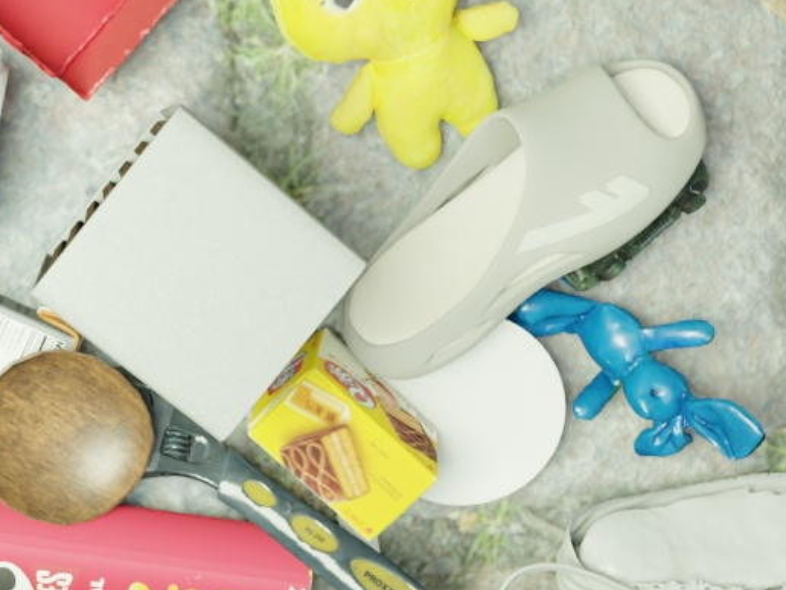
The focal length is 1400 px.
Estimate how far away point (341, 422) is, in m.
0.842
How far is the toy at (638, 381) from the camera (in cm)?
91.4
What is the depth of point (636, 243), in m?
0.880
